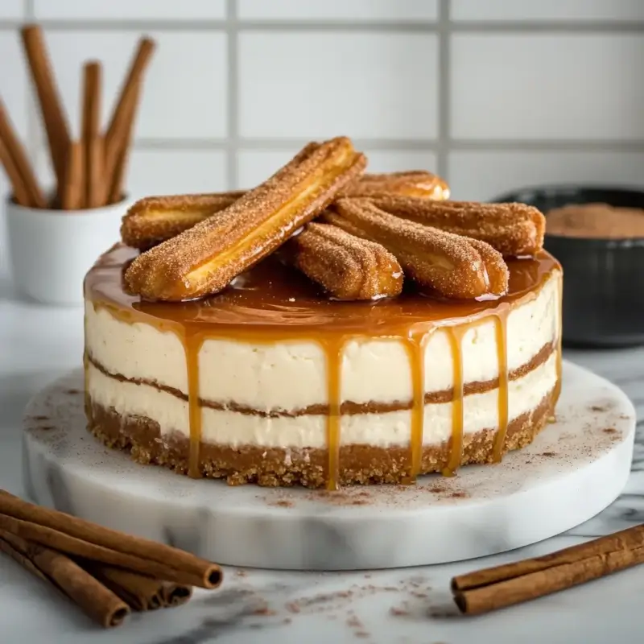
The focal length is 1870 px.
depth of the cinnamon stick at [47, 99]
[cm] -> 112.2 cm, roughly.
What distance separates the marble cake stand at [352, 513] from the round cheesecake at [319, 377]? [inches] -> Around 2.3 in, point to point.
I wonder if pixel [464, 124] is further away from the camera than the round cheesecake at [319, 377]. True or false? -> True
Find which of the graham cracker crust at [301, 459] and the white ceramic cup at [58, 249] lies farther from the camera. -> The more distant is the white ceramic cup.
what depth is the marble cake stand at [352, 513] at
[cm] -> Roughly 77.4 cm.
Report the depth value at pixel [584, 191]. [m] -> About 1.103 m from the camera.
